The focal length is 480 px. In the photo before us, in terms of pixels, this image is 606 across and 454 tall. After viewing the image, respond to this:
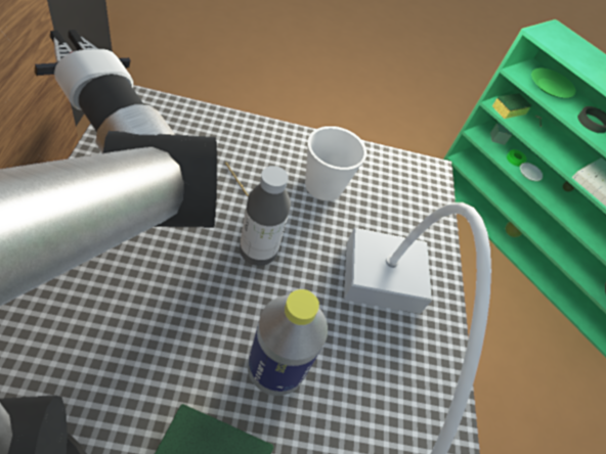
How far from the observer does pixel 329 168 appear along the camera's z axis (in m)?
0.653

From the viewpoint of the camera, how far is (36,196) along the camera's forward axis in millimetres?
255

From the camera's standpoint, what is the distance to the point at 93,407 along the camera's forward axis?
49.1 cm

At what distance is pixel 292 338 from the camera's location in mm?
445

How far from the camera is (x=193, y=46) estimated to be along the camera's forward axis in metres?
2.205

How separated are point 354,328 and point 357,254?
9.5cm

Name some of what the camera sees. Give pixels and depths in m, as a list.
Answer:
- bottle (287, 343): 0.446 m
- cup (335, 153): 0.729 m

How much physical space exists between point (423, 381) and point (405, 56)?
225.1 cm

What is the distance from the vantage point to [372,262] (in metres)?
0.621

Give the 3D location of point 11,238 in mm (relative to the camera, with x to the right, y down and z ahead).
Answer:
(-138, 6, 228)

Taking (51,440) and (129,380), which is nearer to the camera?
(51,440)

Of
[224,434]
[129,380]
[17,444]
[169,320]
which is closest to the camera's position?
[17,444]

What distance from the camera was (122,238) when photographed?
1.134ft

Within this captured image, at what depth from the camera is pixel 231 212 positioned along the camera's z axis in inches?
26.58

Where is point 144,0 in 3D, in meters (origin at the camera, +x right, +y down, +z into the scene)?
(-0.774, -1.111, 2.348)

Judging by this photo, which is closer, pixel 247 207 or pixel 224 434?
pixel 224 434

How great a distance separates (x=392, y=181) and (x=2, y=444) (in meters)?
0.623

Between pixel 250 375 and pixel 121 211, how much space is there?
283 millimetres
